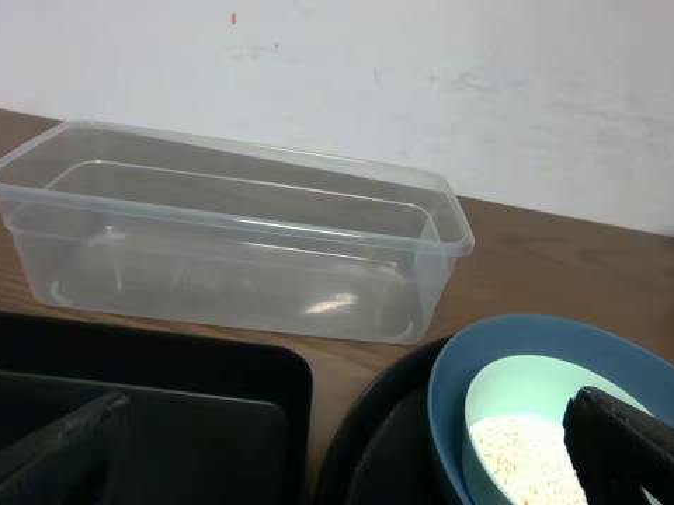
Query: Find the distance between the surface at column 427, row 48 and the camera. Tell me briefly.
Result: Roughly 519 mm from the viewpoint.
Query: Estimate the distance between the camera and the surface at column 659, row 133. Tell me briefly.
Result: It's about 535 mm away.
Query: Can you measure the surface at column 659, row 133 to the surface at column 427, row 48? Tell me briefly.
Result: Close to 301 mm.
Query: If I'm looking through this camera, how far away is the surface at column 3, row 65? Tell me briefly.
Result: Looks like 593 mm.
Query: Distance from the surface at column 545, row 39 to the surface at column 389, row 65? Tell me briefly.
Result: roughly 176 mm
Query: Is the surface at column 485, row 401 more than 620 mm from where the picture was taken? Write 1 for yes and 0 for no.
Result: 0
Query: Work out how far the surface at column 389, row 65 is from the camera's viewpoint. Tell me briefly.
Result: About 533 mm from the camera.
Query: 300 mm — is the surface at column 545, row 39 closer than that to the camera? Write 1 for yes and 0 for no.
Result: 0
